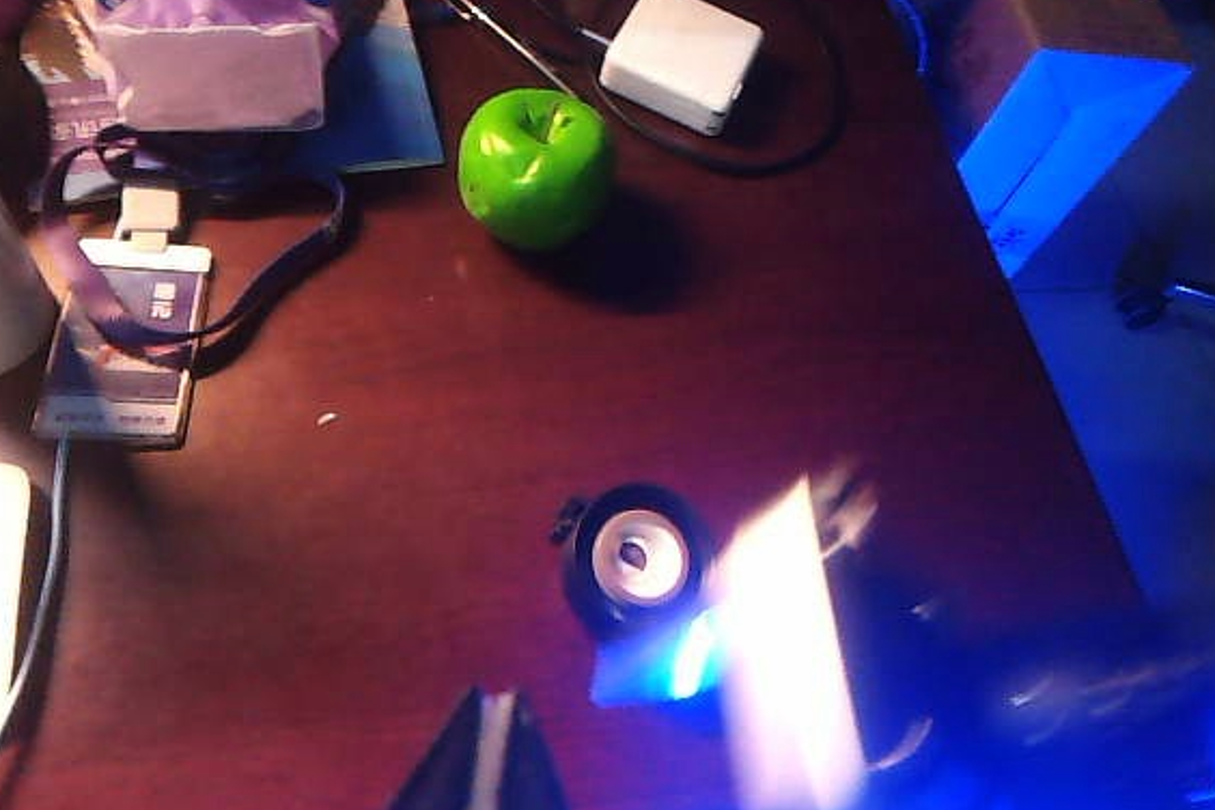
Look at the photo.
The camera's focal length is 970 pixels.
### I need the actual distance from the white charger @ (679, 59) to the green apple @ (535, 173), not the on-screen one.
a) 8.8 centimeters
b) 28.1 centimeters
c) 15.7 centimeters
c

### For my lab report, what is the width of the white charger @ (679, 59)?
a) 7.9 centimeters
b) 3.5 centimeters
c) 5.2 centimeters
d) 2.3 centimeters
a

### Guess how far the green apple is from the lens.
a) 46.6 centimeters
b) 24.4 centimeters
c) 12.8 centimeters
a

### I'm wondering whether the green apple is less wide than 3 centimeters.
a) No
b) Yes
a

